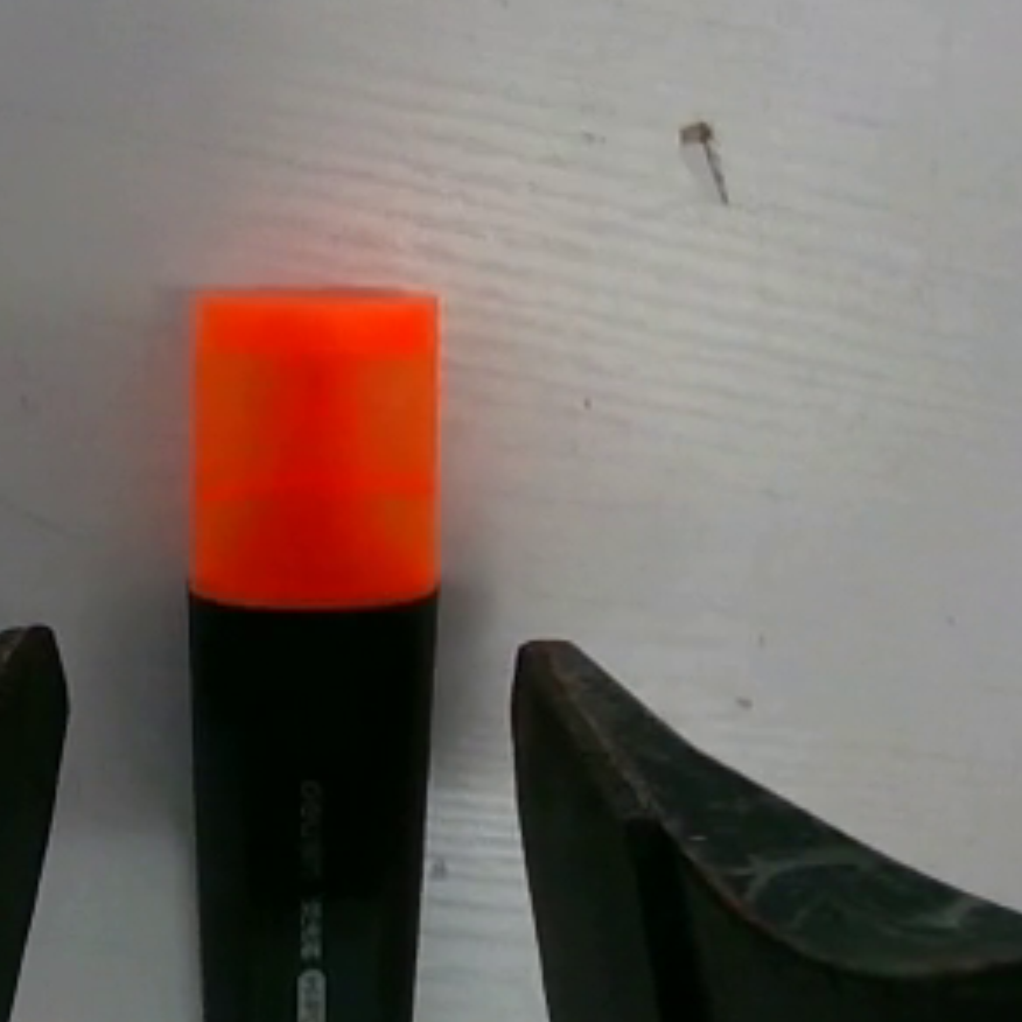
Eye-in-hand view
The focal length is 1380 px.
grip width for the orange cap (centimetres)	2.6
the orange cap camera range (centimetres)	14.2
